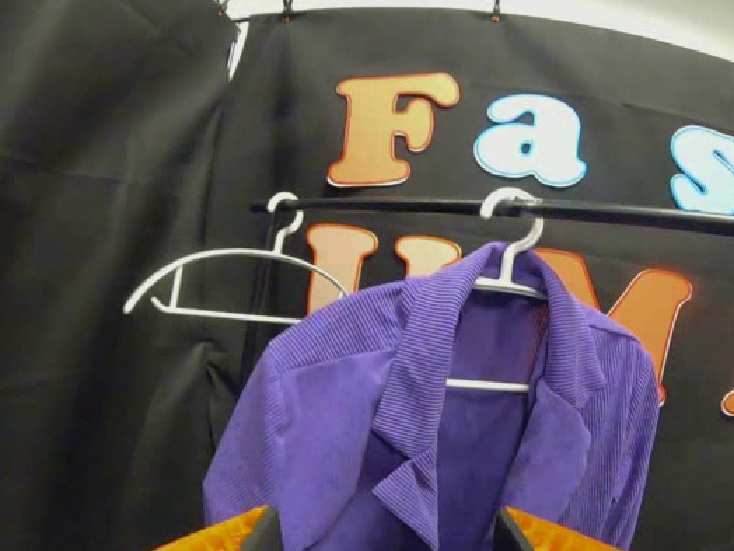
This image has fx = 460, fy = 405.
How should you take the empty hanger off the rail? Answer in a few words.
Grip it firmly and lift its hook clear
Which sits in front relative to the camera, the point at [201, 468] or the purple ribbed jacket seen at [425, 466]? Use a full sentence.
Weighing the point at [201, 468] against the purple ribbed jacket seen at [425, 466] for camera distance, the nearer is the purple ribbed jacket seen at [425, 466].
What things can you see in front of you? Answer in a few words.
Purple jacket, white hangers, black rail, colourful letters, black curtain
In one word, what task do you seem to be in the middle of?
Hanging
